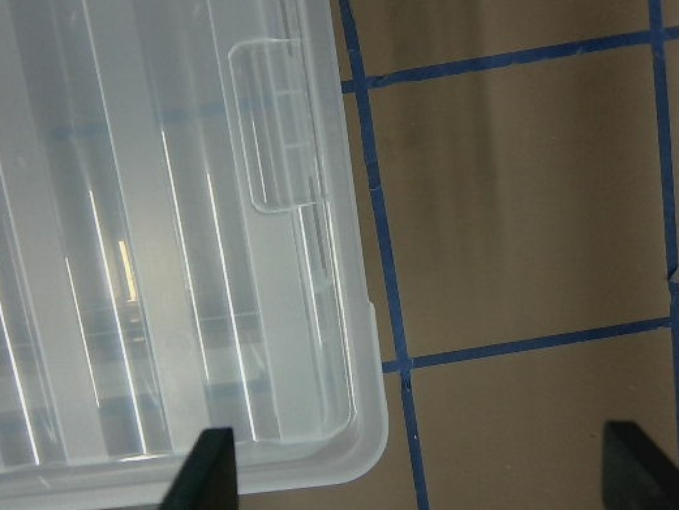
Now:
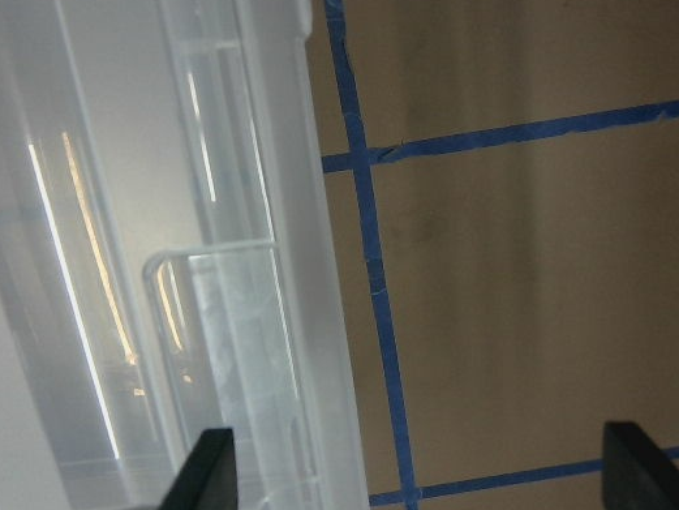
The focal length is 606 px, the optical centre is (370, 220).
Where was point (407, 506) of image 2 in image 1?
[401, 375]
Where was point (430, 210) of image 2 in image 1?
[413, 123]
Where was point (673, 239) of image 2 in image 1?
[597, 146]
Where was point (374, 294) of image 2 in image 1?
[372, 190]
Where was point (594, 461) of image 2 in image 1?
[548, 337]
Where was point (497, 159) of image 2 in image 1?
[460, 84]
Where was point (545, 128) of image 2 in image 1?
[494, 60]
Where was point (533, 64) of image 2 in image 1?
[483, 13]
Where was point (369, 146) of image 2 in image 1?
[366, 75]
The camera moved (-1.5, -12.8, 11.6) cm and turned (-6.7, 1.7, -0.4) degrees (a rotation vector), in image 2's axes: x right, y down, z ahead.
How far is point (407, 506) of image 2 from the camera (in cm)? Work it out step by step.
Same point in image 1: (401, 375)
Lens distortion: small
Corrected for the turn = (401, 375) rotated by (6.7, -1.7, 0.4) degrees = (382, 301)
Shift in y = 301 - 506 = -205 px
Pixels from centre = 301 - 220 = 81 px
Depth = (focal length * move down - pixels from centre * move ahead) / shift = (606 * (-12.8) - 81 * 11.6) / (-205) = (-7756.8 - 939.6) / (-205) = -8696.4 / (-205) = 42.4 cm
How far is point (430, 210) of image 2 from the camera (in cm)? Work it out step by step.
Same point in image 1: (413, 123)
Lens distortion: small
Corrected for the turn = (413, 123) rotated by (6.7, -1.7, 0.4) degrees = (397, 49)
Shift in y = 49 - 210 = -161 px
Pixels from centre = 49 - 220 = -171 px
Depth = (focal length * move down - pixels from centre * move ahead) / shift = (606 * (-12.8) - (-171) * 11.6) / (-161) = (-7756.8 - (-1983.6)) / (-161) = -5773.2 / (-161) = 35.9 cm
